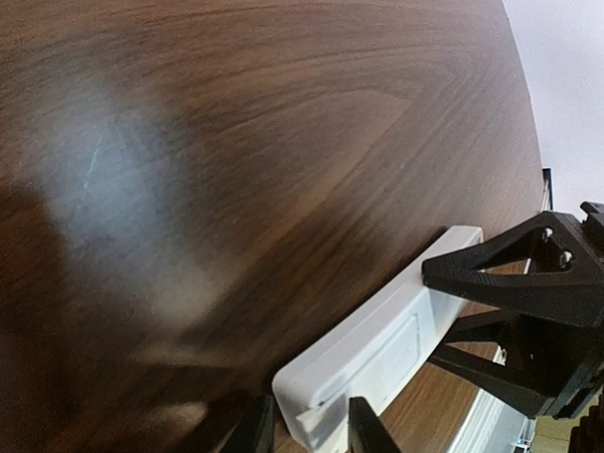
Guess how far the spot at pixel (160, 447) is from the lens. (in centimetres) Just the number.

7.5

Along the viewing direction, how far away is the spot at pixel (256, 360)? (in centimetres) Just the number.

9.9

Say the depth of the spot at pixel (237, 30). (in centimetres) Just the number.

9.2

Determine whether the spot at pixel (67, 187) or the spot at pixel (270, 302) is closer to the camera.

spot at pixel (67, 187)

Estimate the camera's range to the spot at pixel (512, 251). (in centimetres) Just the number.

13.4

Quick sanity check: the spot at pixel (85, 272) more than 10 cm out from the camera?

no

